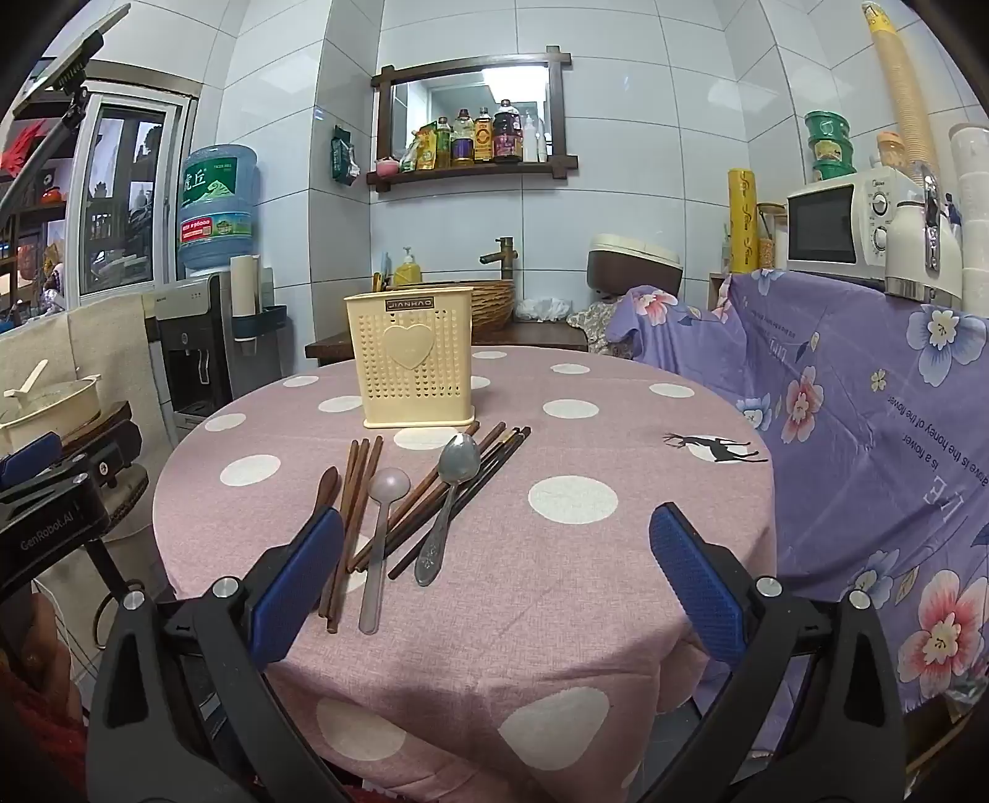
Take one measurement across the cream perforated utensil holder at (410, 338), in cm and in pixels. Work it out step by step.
Real span ~ 13.0 cm
Opposite edges: (355, 359), (470, 355)
Span in pixels = sqrt((470 - 355)**2 + (359 - 355)**2) = 115 px
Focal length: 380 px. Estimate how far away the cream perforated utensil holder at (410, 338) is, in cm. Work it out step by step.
Distance from the camera = focal length * real span / span in pixels = 380 * 13.0 / 115 = 43.0 cm
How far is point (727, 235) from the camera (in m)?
1.112
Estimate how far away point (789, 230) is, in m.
0.743
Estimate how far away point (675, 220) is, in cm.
114.0
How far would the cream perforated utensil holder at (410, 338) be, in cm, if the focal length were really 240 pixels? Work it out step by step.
Distance from the camera = focal length * real span / span in pixels = 240 * 13.0 / 115 = 27.1 cm
